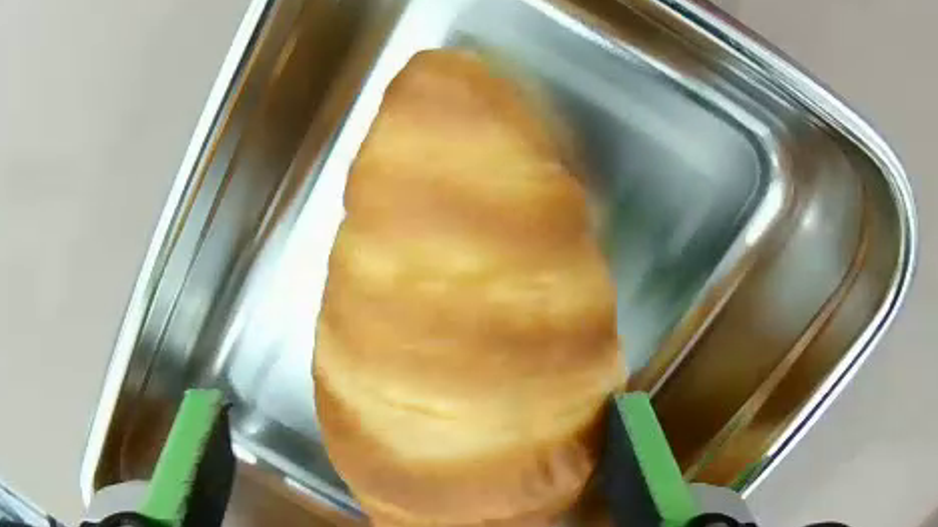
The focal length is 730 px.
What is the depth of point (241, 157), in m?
0.14
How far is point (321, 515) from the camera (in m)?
0.21
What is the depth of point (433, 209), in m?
0.14
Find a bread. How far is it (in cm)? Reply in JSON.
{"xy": [467, 353], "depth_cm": 13.5}
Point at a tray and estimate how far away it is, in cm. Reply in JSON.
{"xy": [756, 213], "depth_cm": 16.3}
